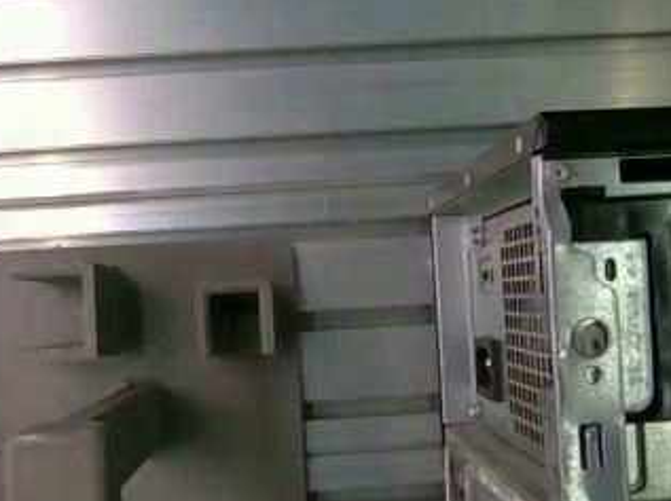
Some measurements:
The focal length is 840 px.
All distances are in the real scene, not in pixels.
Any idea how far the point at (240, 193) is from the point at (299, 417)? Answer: 103 millimetres
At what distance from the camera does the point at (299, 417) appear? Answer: 367 millimetres
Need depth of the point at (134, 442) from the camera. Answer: 305 millimetres
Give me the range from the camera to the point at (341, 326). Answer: 376 millimetres
